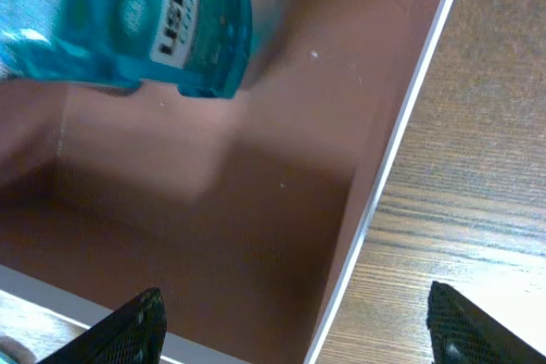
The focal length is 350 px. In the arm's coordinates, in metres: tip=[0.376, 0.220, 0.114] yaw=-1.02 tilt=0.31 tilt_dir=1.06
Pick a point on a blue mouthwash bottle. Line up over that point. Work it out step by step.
Blue mouthwash bottle: pixel (99, 34)
Going straight down, the gripper lands at: (315, 204)
Error right in the image ≈ -0.048 m
Error up in the image ≈ 0.071 m
Image right, in the arm's axes = (cos(yaw), sin(yaw)) = (cos(-1.02), sin(-1.02)) = (0.523, -0.852)
Image up, in the arm's axes = (-sin(yaw), cos(yaw)) = (0.852, 0.523)
Move = error right × image right + error up × image up = -0.048 × (0.523, -0.852) + 0.071 × (0.852, 0.523) = (0.035, 0.078) m
Goal = tip + move = (0.376, 0.220) + (0.035, 0.078) = (0.411, 0.298) m
Length of the move = √(0.035² + 0.078²) = 0.085 m
Lined up before the move (within 0.02 m)? 0.085 ≥ 0.02, so no
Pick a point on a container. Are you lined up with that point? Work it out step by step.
Container: pixel (114, 195)
Going straight down, the gripper lands at: (315, 204)
Error right in the image ≈ -0.134 m
Error up in the image ≈ 0.001 m
Image right, in the arm's axes = (cos(yaw), sin(yaw)) = (cos(-1.02), sin(-1.02)) = (0.523, -0.852)
Image up, in the arm's axes = (-sin(yaw), cos(yaw)) = (0.852, 0.523)
Move = error right × image right + error up × image up = -0.134 × (0.523, -0.852) + 0.001 × (0.852, 0.523) = (-0.069, 0.115) m
Goal = tip + move = (0.376, 0.220) + (-0.069, 0.115) = (0.307, 0.335) m
Length of the move = √((-0.069)² + 0.115²) = 0.134 m
Lined up (within 0.02 m)? 0.134 ≥ 0.02, so no
